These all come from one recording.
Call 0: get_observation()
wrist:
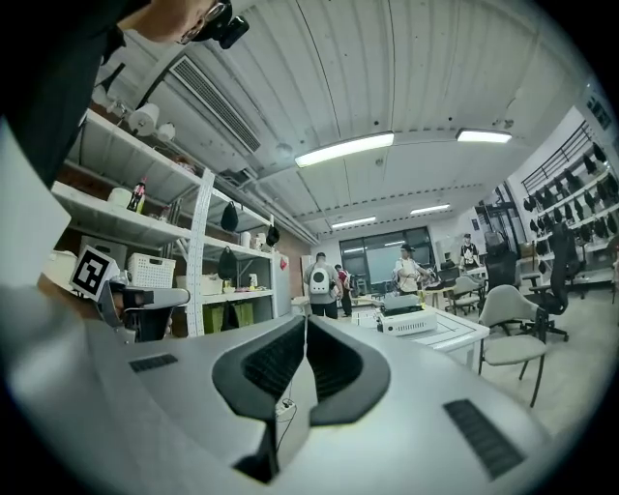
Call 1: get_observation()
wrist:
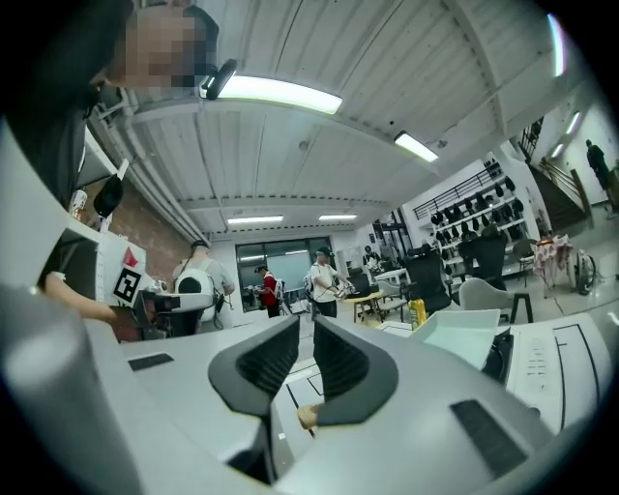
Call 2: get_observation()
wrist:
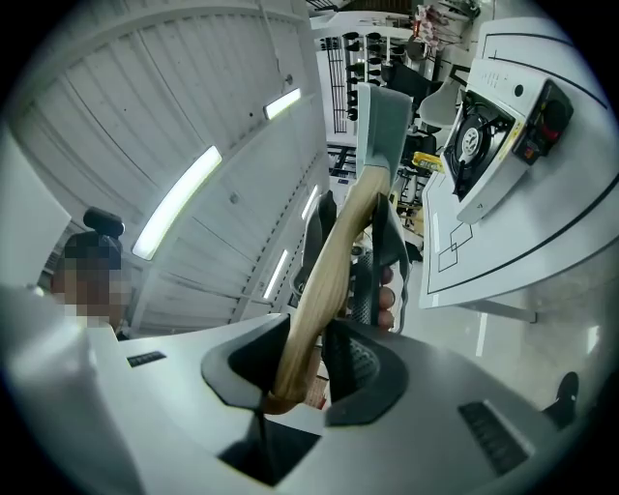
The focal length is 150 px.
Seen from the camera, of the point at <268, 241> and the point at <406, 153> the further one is the point at <268, 241>.
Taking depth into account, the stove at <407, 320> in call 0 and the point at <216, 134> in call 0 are 2.15 m apart.
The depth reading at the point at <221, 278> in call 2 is 2.18 m.
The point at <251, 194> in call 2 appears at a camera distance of 2.39 m.
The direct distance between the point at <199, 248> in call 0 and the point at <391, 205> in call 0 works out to 3.94 m.
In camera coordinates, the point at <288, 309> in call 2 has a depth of 4.18 m.
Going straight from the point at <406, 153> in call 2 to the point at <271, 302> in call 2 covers 4.58 m.
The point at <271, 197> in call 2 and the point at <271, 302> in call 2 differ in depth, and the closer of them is the point at <271, 197> in call 2.
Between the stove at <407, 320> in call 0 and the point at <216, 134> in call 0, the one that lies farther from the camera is the point at <216, 134> in call 0.
